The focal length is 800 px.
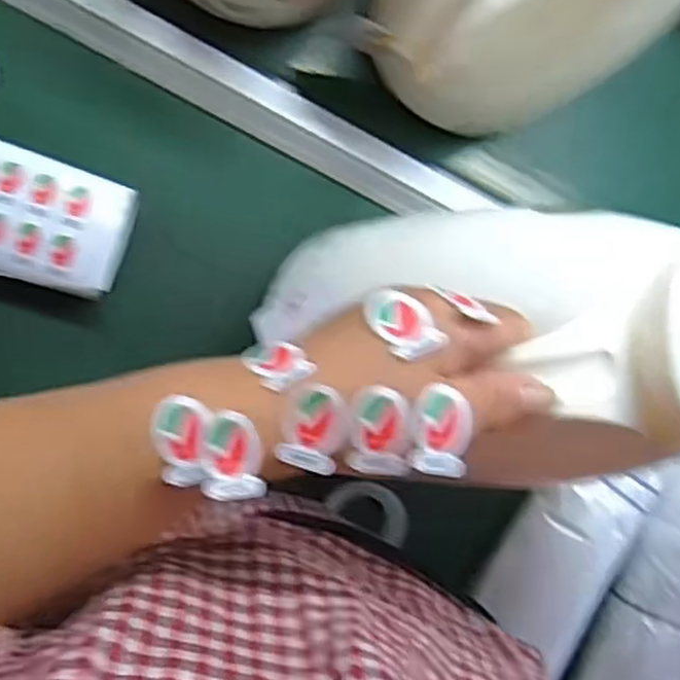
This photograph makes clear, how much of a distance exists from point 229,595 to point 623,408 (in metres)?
0.174

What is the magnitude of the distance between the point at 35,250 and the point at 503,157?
332mm

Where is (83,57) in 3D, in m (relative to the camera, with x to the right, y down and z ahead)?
(-0.172, -0.189, 0.521)

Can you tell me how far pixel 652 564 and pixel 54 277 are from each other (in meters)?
0.461

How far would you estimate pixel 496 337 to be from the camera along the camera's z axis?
0.992ft

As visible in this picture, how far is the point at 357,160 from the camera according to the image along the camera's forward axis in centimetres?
55.2

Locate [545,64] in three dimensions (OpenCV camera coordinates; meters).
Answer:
(0.123, -0.168, 0.496)

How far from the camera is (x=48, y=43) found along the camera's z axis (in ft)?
1.689

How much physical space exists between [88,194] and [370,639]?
33.1cm

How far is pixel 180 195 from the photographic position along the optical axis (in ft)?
1.780

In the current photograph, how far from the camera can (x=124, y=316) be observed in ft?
1.775

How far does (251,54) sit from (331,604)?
0.427 metres

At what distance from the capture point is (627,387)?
0.326 metres

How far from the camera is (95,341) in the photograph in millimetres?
540

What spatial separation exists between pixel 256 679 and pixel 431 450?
96 millimetres

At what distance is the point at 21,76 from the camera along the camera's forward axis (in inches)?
20.20

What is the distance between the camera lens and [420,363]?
27.7 centimetres

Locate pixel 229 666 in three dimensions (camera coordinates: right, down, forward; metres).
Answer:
(-0.038, 0.110, 0.265)
